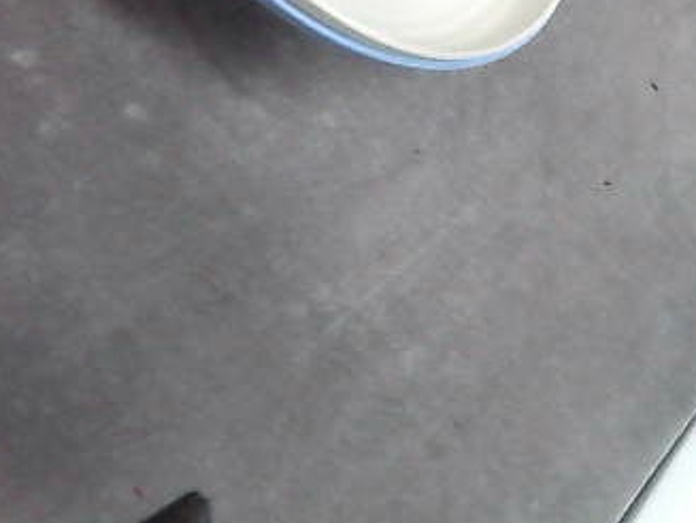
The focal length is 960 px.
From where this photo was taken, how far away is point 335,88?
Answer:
around 43.7 centimeters
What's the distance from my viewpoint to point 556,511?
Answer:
around 39.6 centimeters
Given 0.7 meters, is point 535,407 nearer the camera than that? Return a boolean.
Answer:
true
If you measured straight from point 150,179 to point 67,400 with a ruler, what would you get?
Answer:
around 9.3 centimeters
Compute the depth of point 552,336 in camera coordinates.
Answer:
around 43.1 centimeters
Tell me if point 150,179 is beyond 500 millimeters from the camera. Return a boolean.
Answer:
false
